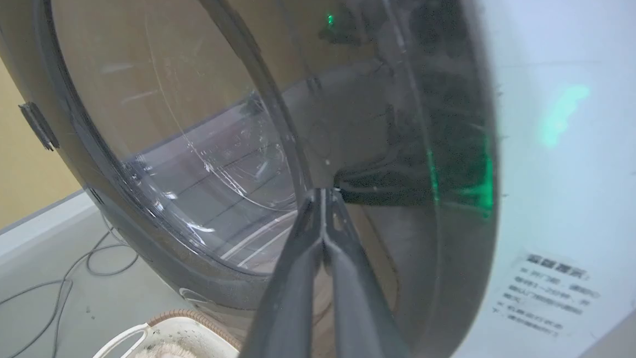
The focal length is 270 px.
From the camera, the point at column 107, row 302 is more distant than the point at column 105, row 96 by 14 inches.
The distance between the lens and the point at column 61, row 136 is 12 inches.
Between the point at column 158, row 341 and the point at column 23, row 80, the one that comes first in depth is the point at column 23, row 80.
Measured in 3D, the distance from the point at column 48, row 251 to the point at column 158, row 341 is 26 inches.
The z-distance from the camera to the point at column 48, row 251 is 31 inches.
